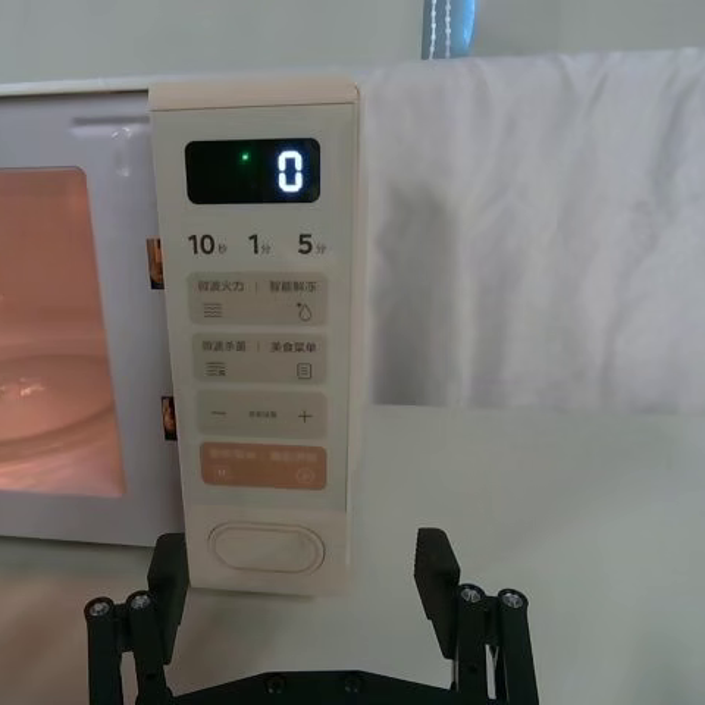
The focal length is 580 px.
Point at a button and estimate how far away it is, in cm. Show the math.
Pixel: (247, 547)
Endpoints: (210, 544), (323, 551)
Apparent size = sqrt((323 - 210)^2 + (551 - 544)^2) = 113 px
Actual size: about 5.6 cm
Distance from the camera = focal length * actual size / apparent size = 580 * 5.6 / 113 = 28.7 cm
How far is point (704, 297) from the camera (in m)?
0.54
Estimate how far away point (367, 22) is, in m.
0.69
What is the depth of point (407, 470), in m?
0.43
